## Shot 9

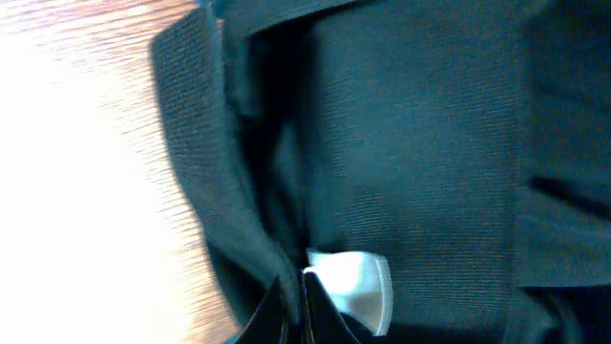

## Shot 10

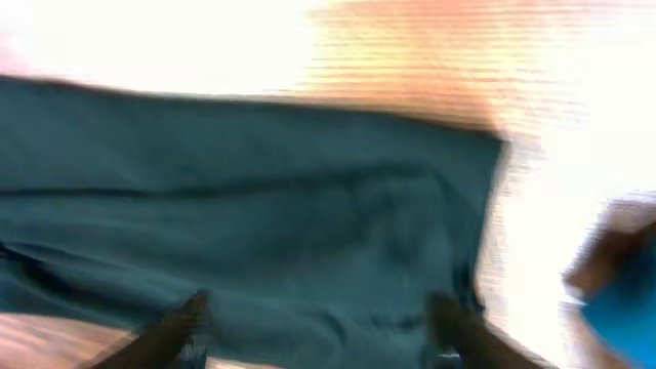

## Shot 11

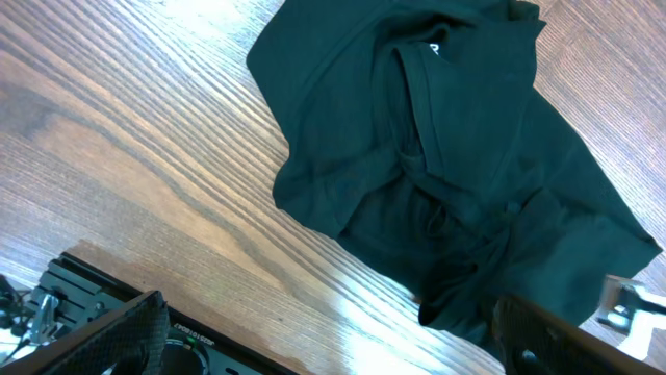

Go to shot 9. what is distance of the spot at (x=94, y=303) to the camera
16.7 centimetres
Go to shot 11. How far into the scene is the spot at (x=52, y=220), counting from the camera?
31.7 centimetres
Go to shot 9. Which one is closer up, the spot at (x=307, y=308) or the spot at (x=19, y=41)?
the spot at (x=307, y=308)
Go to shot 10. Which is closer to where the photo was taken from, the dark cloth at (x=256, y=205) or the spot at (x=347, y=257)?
the spot at (x=347, y=257)
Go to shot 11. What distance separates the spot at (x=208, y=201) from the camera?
32.1 centimetres
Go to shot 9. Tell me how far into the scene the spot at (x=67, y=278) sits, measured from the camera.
16.3 centimetres
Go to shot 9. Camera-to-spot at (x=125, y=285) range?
16.9 centimetres
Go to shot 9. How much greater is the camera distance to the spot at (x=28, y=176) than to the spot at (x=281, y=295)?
8.0 centimetres
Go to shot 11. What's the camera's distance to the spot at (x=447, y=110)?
27.7 centimetres
